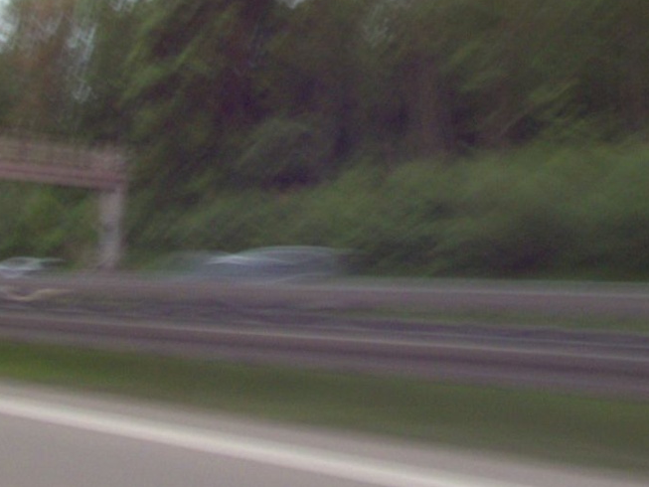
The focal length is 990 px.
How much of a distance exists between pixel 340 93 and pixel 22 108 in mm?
27593

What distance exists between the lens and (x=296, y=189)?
164 feet

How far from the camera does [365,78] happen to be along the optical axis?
5922 centimetres

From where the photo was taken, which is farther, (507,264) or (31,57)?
(31,57)

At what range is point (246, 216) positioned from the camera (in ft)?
155

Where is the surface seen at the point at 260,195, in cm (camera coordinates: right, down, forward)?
(-314, -229, 4824)

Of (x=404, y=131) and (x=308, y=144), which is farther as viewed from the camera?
(x=404, y=131)

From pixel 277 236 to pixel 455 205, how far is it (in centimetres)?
852

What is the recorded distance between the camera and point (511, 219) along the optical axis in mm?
35571

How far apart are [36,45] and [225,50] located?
57.9 feet

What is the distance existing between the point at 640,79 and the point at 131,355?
3991 cm

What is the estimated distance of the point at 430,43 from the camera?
48.1 meters

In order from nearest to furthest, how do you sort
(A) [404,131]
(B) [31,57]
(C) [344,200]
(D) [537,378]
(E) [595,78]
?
1. (D) [537,378]
2. (C) [344,200]
3. (E) [595,78]
4. (A) [404,131]
5. (B) [31,57]

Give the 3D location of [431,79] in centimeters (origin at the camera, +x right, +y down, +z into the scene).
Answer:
(578, -863, 5360)

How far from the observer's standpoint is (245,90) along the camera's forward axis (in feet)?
191

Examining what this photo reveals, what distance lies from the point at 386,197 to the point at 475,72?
25.6ft

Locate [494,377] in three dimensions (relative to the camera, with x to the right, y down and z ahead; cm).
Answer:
(128, 98, 754)

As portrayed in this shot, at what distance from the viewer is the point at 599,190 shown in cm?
3416

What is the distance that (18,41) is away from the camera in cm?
6642

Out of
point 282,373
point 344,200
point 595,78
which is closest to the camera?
point 282,373

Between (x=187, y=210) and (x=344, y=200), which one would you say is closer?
(x=344, y=200)

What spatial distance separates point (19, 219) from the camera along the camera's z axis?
5669 cm

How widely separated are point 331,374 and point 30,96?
192ft
